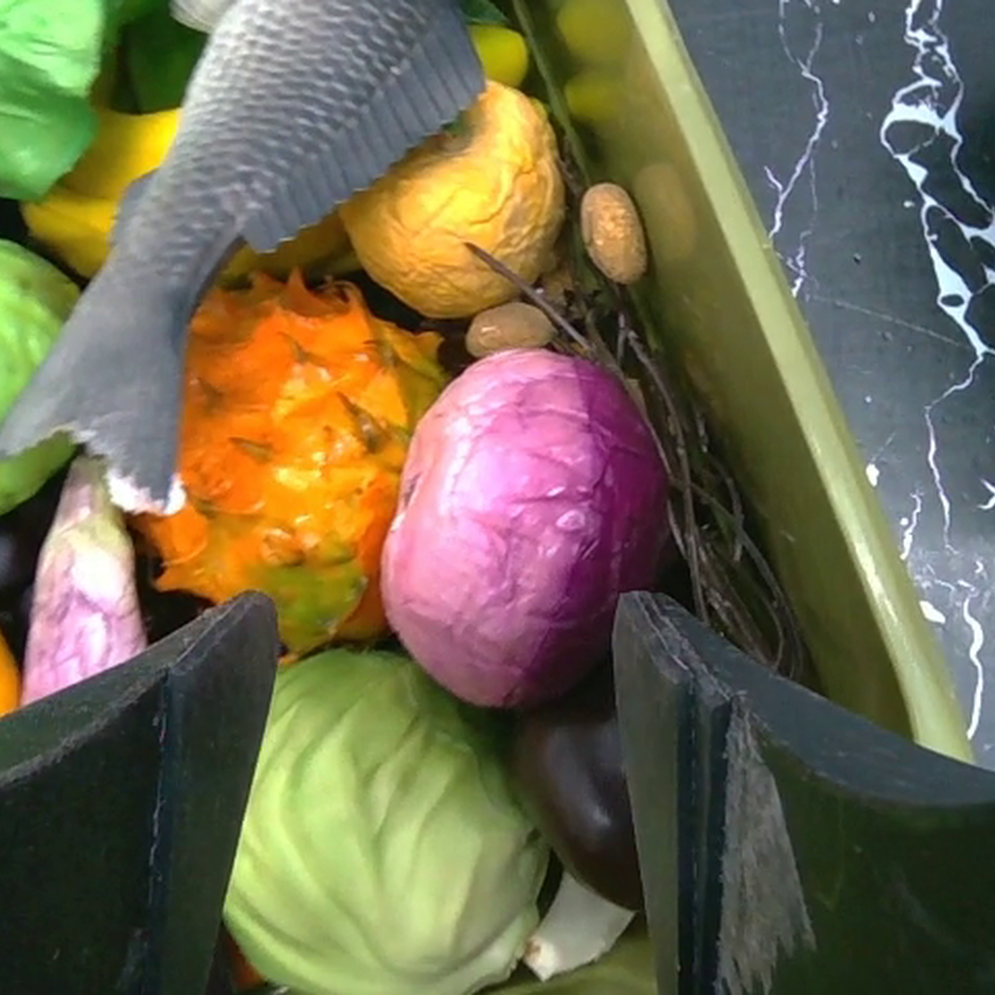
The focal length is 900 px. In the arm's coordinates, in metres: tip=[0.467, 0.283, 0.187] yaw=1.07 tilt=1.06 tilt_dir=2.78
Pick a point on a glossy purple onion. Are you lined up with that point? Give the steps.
Glossy purple onion: at (525, 529)
Going straight down, the gripper lands at: (467, 614)
Gap right in the picture ~ 0.011 m
Gap up in the picture ~ 0.015 m
Picture right, in the arm's axes = (cos(yaw), sin(yaw)) = (cos(1.07), sin(1.07)) = (0.480, 0.877)
Picture up, in the arm's axes = (-sin(yaw), cos(yaw)) = (-0.877, 0.480)
Move = gap right * picture right + gap up * picture up = 0.011 * (0.480, 0.877) + 0.015 * (-0.877, 0.480) = (-0.008, 0.017) m
Target = tip + move = (0.467, 0.283) + (-0.008, 0.017) = (0.459, 0.300) m
Distance to move = sqrt((-0.008)**2 + 0.017**2) = 0.019 m
Lined up (within 0.02 m)? 0.019 < 0.02, so yes
